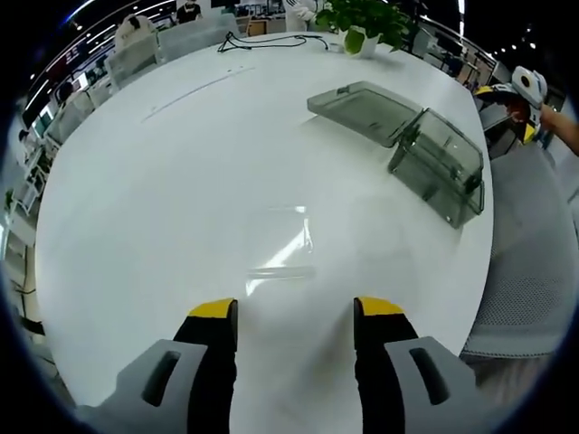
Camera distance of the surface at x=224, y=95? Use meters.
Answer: About 0.266 m
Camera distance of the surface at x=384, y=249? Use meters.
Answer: About 0.147 m
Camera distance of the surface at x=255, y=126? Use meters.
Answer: About 0.218 m
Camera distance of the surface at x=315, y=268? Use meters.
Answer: About 0.138 m
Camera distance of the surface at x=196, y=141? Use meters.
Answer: About 0.204 m
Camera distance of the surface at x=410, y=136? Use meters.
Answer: About 0.195 m
